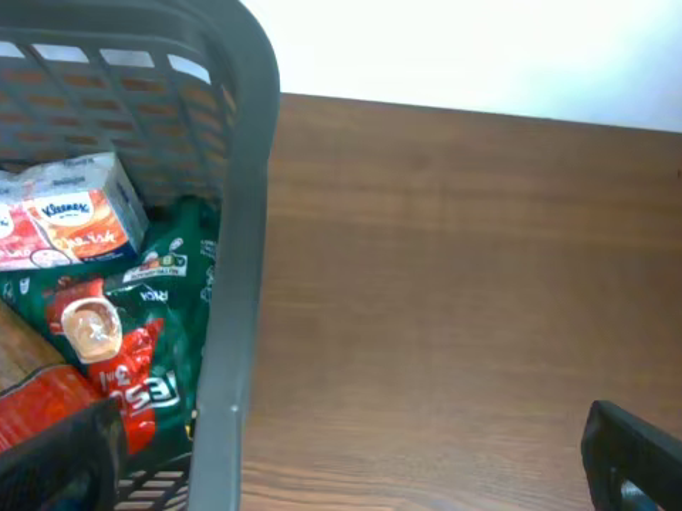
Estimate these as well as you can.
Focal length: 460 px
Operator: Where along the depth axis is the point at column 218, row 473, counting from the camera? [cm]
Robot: Roughly 16.9 centimetres.
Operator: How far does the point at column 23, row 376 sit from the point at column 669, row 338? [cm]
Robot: That's roughly 57.9 centimetres.
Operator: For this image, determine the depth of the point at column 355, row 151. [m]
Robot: 0.515 metres or so.
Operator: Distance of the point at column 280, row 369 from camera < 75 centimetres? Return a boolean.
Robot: true
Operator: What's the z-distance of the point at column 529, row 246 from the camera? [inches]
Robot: The point at column 529, row 246 sits about 19.2 inches away.
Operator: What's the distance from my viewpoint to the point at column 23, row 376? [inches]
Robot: I'd estimate 12.8 inches.
